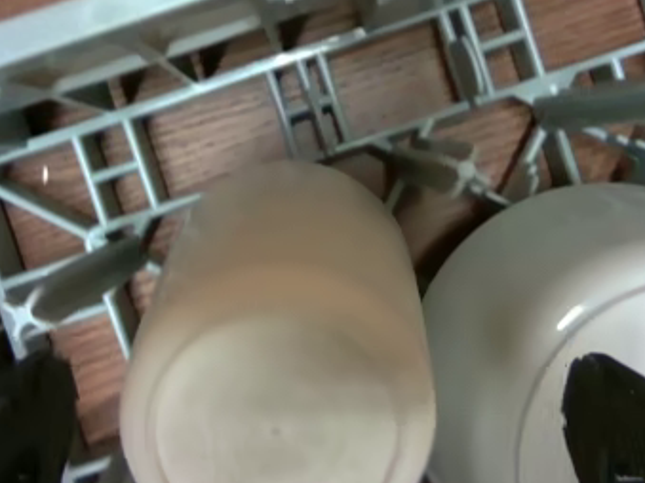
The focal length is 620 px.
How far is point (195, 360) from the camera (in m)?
0.11
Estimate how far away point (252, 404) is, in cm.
10.8
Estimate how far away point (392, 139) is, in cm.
21.9
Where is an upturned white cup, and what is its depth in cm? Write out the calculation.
Location: (276, 352)
Edge pixels: (137, 331), (425, 331)
Size in pixels = 425 - 137 = 288 px
Physical size ~ 5.3 cm
Depth = focal length * physical size / size in pixels = 620 * 5.3 / 288 = 11.4 cm
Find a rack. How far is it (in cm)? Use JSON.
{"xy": [97, 105], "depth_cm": 20.3}
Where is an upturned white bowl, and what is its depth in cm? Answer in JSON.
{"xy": [628, 316], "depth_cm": 13.6}
